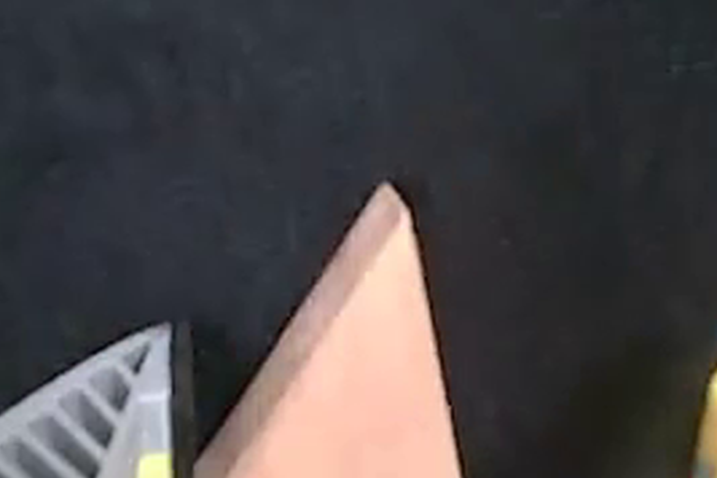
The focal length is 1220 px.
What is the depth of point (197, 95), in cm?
10.8
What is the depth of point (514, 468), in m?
0.129
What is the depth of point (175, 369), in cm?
11.3
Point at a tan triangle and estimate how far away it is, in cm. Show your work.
Location: (345, 422)
Endpoints: (208, 444), (448, 399)
Apparent size = sqrt((448 - 208)**2 + (444 - 399)**2) = 244 px
True size ~ 2.4 cm
Depth = focal length * true size / apparent size = 1220 * 2.4 / 244 = 12.0 cm
